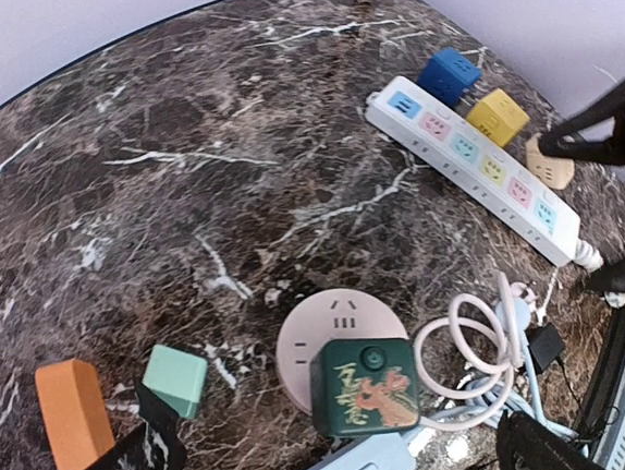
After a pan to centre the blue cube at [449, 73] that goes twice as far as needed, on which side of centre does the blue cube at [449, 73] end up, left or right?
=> Left.
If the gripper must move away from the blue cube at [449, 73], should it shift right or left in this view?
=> Left.
